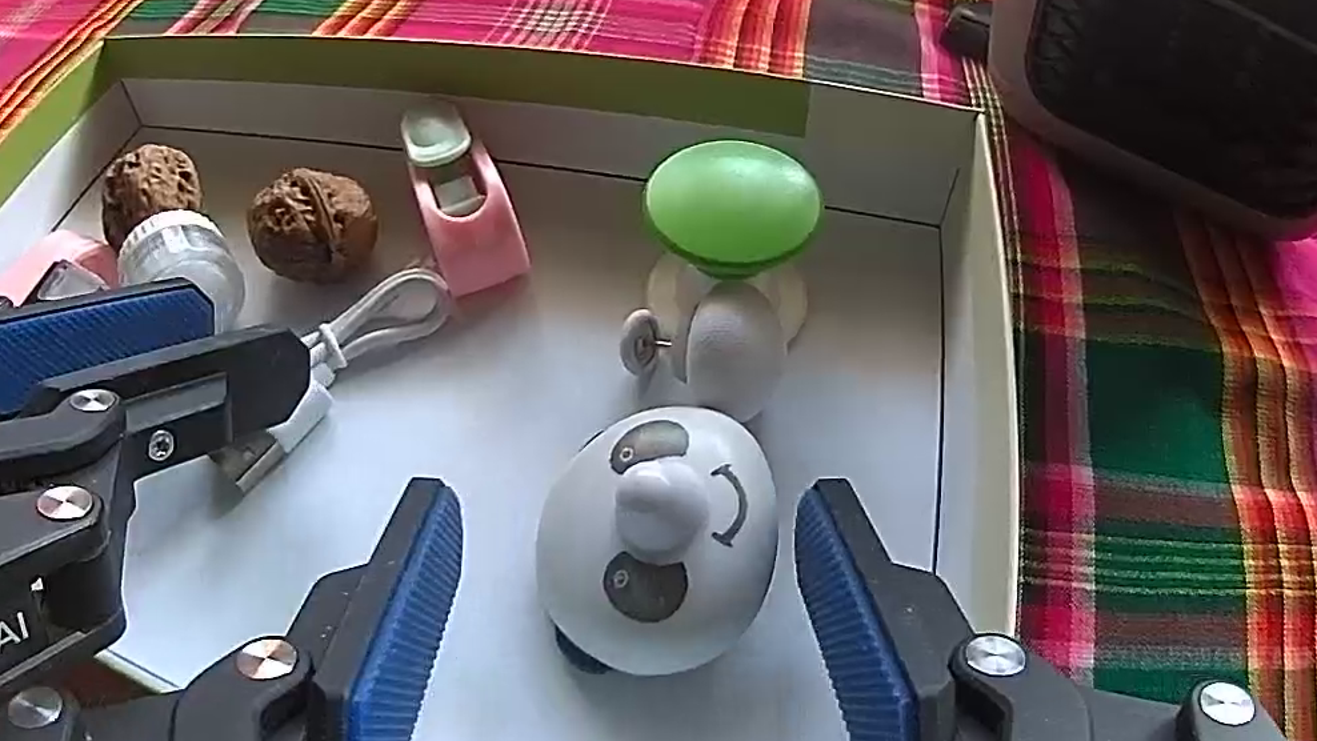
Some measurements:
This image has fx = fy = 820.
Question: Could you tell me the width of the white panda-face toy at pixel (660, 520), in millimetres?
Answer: Approx. 38 mm

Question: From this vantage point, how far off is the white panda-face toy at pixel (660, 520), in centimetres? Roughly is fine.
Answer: Approx. 12 cm

